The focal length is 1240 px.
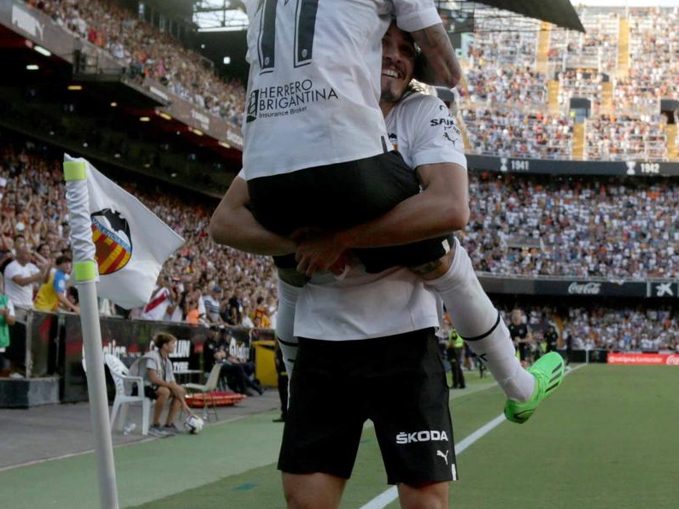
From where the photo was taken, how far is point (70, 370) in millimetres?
18925

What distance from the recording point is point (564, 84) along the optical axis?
6146cm

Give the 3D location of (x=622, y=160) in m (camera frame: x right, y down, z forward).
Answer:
(13.05, -4.38, 56.45)

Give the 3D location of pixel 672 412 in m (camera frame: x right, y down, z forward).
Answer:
(5.10, 2.44, 18.52)

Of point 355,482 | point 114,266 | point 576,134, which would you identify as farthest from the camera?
point 576,134

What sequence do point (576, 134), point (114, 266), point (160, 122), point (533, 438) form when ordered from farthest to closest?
point (576, 134) → point (160, 122) → point (533, 438) → point (114, 266)

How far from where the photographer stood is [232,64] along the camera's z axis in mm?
48120

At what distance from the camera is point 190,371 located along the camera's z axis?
19.8 meters

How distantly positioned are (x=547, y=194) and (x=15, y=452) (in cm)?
4815

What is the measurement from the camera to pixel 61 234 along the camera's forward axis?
87.7 ft

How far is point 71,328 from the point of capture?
18.9m

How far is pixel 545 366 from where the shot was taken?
4151 millimetres

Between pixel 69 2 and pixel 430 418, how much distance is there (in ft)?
102

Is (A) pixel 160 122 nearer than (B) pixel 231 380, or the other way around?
(B) pixel 231 380

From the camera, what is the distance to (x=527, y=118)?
59356 mm

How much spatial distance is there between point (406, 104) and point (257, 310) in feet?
84.9

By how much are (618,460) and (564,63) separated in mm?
53051

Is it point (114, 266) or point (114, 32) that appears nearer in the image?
point (114, 266)

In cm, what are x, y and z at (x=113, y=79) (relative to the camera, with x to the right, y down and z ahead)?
(-489, -384, 2870)

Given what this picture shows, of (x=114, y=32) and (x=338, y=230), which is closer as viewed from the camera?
(x=338, y=230)

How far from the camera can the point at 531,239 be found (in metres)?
56.7

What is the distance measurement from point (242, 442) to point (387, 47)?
1079 centimetres

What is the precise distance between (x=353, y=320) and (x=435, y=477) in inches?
19.4
